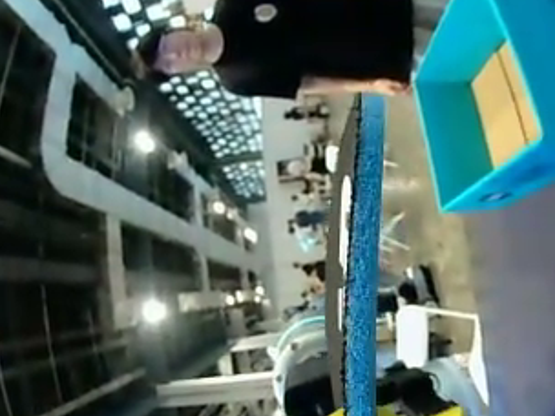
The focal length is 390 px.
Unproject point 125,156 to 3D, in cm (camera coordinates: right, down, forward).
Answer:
(-288.9, -103.5, 681.8)

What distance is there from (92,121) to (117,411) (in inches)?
184.94

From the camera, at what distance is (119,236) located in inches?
249.11

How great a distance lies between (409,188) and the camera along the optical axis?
3792 millimetres

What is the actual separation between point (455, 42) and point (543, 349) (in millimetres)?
594

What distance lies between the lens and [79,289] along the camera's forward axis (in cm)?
525.4

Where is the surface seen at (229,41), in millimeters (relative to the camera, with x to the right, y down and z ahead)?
(-185, -563, 1214)

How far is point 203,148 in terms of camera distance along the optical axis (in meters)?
8.26

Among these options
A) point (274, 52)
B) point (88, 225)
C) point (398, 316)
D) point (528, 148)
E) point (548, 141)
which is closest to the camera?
point (548, 141)

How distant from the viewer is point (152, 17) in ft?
20.00

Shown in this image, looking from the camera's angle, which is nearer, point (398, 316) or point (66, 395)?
point (398, 316)

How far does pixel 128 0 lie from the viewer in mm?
5620

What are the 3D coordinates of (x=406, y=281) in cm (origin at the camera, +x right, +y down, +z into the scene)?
(124.5, 71.2, 353.7)

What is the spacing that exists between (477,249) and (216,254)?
7.33 metres

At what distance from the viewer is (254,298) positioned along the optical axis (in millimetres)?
7600

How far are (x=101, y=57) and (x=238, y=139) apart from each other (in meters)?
3.39

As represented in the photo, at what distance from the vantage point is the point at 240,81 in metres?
1.32

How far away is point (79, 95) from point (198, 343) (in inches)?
205.55

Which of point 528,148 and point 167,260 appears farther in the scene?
point 167,260

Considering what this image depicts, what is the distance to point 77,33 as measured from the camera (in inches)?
213.45

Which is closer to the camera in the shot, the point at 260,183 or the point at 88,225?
the point at 88,225

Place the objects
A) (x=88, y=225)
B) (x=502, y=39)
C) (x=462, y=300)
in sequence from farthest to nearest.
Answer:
(x=88, y=225) > (x=462, y=300) > (x=502, y=39)

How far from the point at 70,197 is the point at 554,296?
20.104 ft
